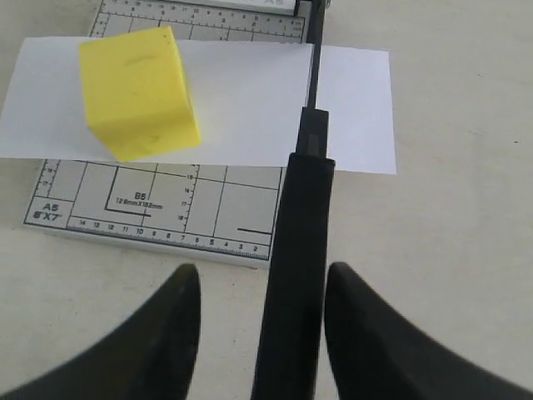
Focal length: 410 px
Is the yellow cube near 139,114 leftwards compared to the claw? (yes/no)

Yes

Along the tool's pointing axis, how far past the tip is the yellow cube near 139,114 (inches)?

Around 6 in to go.

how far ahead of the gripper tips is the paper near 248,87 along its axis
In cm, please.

It's 23 cm.

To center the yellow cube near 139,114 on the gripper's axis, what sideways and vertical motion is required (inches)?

Go 3 in left and 1 in up.

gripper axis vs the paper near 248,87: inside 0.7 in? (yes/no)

No

